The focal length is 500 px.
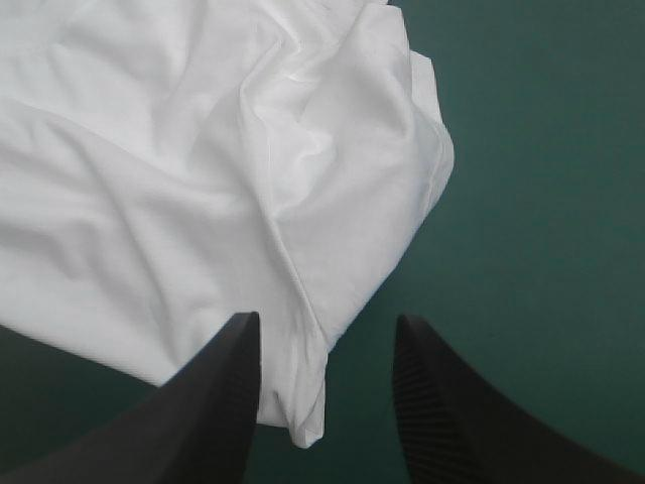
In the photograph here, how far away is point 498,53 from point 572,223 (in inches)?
4.50

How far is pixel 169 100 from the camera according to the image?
12.22 inches

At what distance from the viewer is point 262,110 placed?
308 mm

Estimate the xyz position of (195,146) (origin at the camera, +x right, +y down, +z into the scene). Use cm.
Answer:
(-7.7, -4.4, 30.5)

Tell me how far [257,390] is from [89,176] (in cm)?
23.1

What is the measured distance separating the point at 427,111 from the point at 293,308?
0.478 ft

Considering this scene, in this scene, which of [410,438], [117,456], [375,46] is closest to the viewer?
[117,456]

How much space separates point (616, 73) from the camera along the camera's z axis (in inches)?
12.25

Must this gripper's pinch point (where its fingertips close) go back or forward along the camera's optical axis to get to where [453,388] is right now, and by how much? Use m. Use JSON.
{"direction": "back", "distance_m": 0.037}

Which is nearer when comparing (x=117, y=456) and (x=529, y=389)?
(x=117, y=456)

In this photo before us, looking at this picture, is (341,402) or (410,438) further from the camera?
(341,402)

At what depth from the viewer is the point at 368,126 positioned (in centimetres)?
27.8

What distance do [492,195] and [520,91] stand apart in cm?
6.7

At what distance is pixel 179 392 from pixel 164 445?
0.62 inches

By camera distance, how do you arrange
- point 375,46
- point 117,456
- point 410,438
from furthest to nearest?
point 375,46 → point 410,438 → point 117,456

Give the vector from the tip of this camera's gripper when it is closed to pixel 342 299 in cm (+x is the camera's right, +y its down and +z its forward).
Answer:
(1.0, 1.2, 15.0)

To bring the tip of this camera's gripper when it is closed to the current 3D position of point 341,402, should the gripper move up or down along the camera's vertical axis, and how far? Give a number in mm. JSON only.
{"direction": "down", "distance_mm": 79}

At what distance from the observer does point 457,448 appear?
72 millimetres

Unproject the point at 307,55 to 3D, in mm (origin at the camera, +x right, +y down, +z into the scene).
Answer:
(-8, -102, 312)

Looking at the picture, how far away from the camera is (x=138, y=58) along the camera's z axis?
0.31 metres

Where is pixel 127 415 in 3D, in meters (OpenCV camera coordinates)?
(-0.029, 0.030, 0.076)

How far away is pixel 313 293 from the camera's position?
0.902 feet

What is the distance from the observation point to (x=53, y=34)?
31.6 cm

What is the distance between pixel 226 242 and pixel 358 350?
0.339ft

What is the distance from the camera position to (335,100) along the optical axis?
0.30m

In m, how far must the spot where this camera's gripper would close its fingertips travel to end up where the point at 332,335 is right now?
0.15

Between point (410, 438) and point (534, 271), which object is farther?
point (534, 271)
